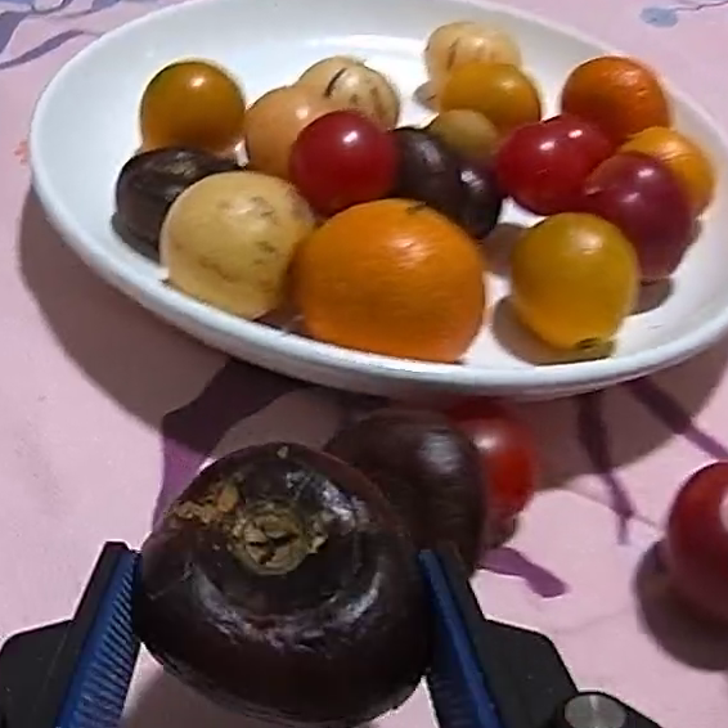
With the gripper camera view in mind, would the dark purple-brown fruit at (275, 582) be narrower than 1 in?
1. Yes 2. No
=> 2
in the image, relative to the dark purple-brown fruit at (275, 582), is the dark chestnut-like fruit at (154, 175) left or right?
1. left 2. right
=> 1
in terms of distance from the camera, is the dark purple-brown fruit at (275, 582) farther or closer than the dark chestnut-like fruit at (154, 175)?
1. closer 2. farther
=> 1
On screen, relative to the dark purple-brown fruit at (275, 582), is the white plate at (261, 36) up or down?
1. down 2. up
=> 2
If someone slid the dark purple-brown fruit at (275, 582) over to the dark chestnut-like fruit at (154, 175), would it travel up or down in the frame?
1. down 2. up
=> 2
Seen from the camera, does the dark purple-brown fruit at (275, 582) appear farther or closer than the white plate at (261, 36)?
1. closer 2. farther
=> 1
